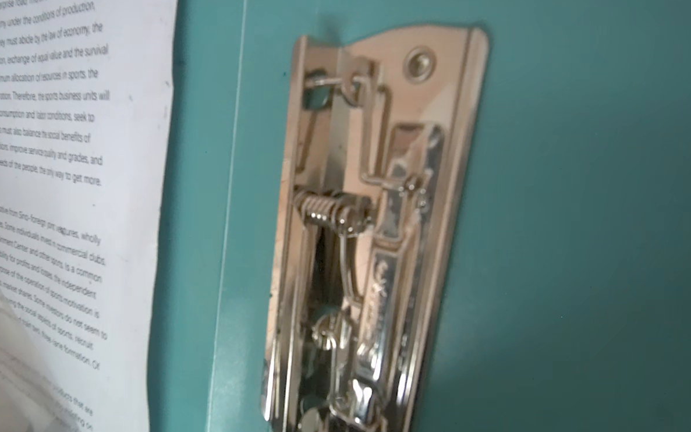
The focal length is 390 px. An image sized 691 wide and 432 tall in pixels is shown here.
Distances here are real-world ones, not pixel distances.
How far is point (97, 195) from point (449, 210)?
111 mm

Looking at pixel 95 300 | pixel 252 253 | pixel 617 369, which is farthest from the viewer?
pixel 95 300

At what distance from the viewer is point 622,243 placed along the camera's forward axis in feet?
0.226

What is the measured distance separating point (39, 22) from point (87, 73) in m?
0.034

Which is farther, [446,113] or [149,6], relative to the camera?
[149,6]

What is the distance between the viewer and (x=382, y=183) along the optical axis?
79 mm

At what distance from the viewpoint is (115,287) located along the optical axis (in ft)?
0.392

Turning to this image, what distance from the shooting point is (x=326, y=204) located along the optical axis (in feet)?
0.261

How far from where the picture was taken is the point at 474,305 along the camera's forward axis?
0.077m

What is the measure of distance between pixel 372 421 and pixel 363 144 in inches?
2.11

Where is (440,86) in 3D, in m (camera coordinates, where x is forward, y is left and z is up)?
(0.076, -0.016, 0.021)

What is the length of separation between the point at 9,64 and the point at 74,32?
4.6cm

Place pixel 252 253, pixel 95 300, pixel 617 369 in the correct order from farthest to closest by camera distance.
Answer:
pixel 95 300, pixel 252 253, pixel 617 369

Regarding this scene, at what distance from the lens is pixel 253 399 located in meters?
0.098

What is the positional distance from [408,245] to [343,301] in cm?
1.7

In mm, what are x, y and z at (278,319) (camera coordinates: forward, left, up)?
(84, 15, -22)

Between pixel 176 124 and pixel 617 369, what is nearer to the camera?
pixel 617 369

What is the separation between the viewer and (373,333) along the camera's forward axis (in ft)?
0.261

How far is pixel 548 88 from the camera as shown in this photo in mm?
72

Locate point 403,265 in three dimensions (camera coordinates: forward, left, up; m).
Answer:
(0.078, -0.011, -0.009)

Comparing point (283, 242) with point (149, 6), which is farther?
point (149, 6)

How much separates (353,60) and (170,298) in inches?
3.13

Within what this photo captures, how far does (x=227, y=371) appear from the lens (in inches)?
4.01
